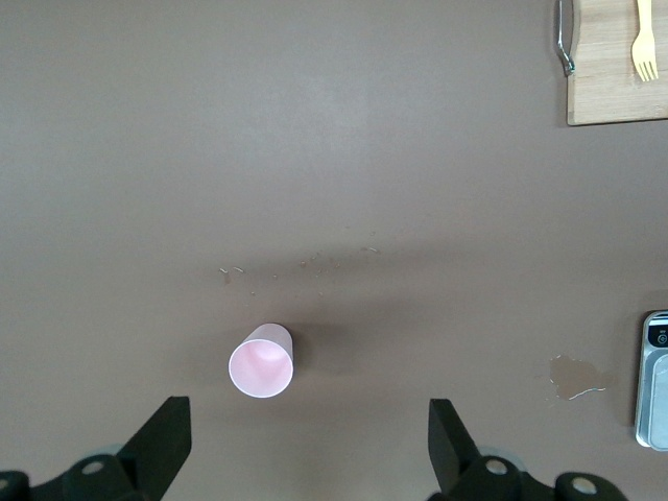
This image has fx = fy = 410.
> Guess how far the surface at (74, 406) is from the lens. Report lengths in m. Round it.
0.58
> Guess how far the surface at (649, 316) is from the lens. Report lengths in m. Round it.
0.54
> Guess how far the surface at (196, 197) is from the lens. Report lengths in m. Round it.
0.52
